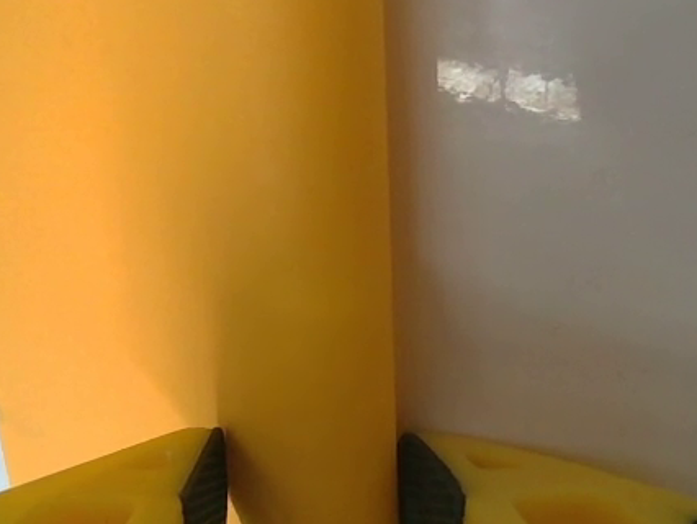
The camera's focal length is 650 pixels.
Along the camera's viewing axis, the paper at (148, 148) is 8.4 cm out.
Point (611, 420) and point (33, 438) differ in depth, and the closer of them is point (611, 420).
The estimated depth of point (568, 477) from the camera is 7.6 cm.
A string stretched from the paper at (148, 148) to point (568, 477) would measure 6.5 cm.
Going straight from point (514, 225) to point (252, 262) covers 3.2 cm.
